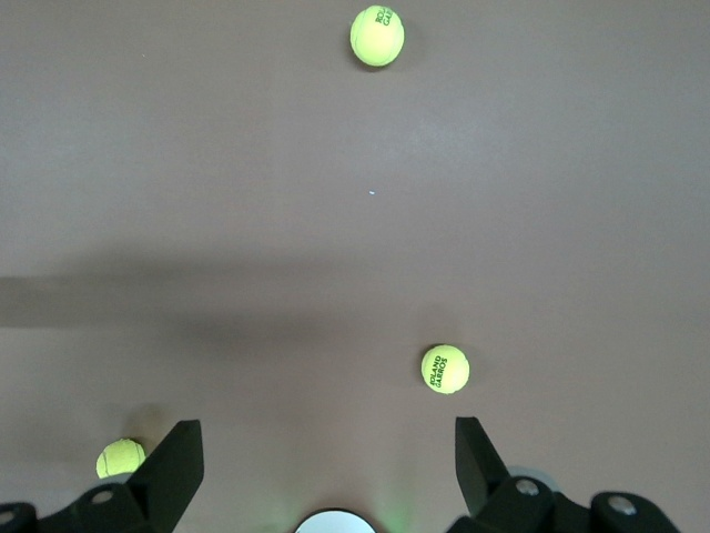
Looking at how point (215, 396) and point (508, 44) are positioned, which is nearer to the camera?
point (508, 44)

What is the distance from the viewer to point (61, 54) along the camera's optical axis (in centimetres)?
58.6

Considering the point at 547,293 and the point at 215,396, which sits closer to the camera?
the point at 547,293

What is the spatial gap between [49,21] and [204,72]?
0.715 feet

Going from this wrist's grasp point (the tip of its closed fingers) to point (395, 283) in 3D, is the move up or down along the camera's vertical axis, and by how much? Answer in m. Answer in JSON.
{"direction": "up", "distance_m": 0.037}

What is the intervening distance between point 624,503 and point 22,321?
81.0cm

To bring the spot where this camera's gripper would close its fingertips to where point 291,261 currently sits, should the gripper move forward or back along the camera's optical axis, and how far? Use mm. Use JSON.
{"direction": "forward", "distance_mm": 471}

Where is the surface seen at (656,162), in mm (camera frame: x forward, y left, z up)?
(599, -421, 149)

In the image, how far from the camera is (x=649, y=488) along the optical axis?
695mm

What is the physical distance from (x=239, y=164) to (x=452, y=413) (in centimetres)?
49.7

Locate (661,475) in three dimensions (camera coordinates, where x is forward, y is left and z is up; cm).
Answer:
(69.0, -49.4, -33.7)

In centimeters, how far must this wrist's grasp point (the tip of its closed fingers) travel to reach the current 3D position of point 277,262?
48.8

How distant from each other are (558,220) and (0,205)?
81.6cm

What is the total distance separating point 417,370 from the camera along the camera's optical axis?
663mm

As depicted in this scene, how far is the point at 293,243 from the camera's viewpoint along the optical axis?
63.0 cm

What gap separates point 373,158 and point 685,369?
0.577 m

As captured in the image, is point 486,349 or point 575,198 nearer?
point 575,198

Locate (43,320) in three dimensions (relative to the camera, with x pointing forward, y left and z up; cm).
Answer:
(65.9, 48.6, -8.1)

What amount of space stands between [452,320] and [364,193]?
23.0 centimetres

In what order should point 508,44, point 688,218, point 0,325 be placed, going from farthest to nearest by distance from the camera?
point 0,325 > point 688,218 > point 508,44

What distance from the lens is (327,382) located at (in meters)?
0.670

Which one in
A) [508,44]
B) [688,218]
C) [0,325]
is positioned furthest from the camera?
[0,325]

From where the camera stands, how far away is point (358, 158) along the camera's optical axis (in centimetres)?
60.5

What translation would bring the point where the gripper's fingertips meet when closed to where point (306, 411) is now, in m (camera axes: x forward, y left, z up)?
(0.516, 0.070, -0.167)

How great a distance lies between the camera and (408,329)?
25.64 inches

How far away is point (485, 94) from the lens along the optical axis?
1.923ft

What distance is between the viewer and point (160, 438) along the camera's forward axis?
69.4cm
